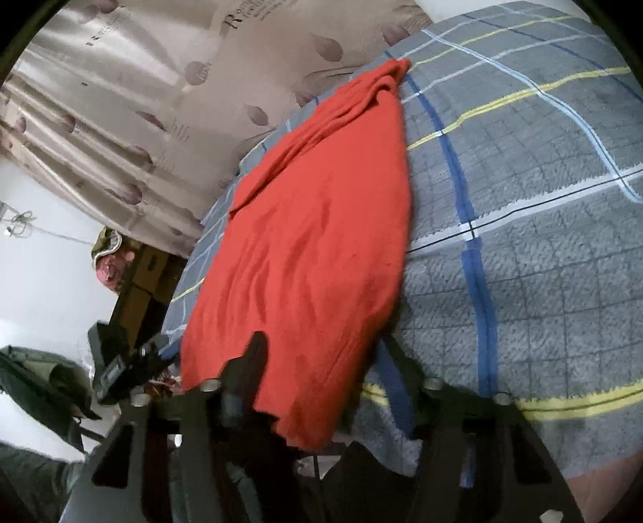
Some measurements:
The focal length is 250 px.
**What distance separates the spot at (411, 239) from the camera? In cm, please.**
I'd say 13.3 cm.

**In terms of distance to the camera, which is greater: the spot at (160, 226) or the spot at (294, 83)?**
It would be the spot at (160, 226).

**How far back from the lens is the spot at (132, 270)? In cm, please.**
About 102.6 cm.

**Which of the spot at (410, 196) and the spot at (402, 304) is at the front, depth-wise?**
Should be the spot at (402, 304).

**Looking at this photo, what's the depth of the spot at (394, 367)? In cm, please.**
Approximately 8.6 cm.

